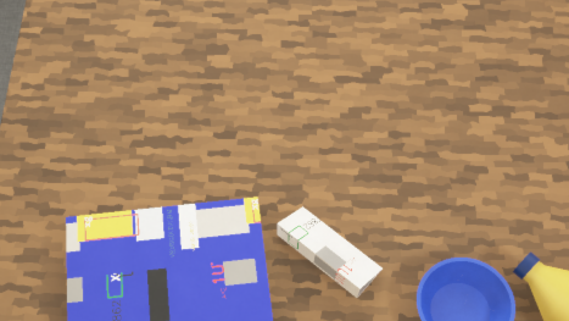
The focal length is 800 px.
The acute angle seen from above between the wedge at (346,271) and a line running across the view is 40 deg.
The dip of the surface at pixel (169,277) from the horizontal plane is 0 deg.
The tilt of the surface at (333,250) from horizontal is 34 deg.
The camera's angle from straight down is 28 deg.
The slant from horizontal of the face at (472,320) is 0 deg.
